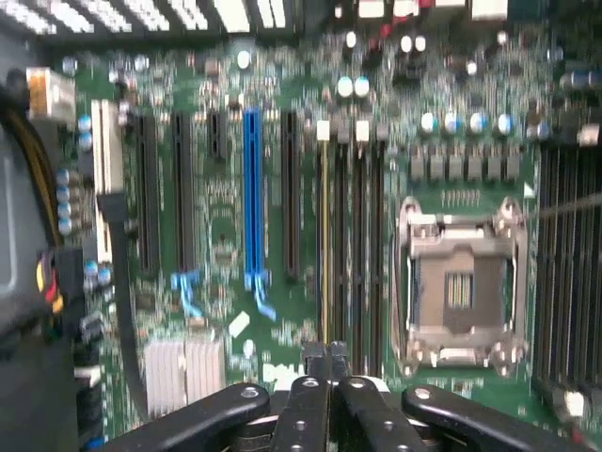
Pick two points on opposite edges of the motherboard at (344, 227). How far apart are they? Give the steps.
Physical span ~ 27.1 cm
Opposite edges: (63, 232), (539, 224)
Span in the image = sqrt((539 - 63)**2 + (232 - 224)**2) = 476 px
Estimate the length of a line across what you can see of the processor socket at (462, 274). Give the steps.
Physical span ~ 8.5 cm
Opposite edges: (462, 216), (462, 365)
Span in the image = 365 - 216 = 149 px
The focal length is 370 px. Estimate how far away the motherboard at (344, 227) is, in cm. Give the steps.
Distance = focal length * physical span / span in the image = 370 * 27.1 / 476 = 21.1 cm
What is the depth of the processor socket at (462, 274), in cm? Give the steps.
Distance = focal length * physical span / span in the image = 370 * 8.5 / 149 = 21.1 cm
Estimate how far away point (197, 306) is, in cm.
21.8
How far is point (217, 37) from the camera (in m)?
0.206
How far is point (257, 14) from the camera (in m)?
0.183
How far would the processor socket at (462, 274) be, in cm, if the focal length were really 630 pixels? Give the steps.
Distance = focal length * physical span / span in the image = 630 * 8.5 / 149 = 35.9 cm
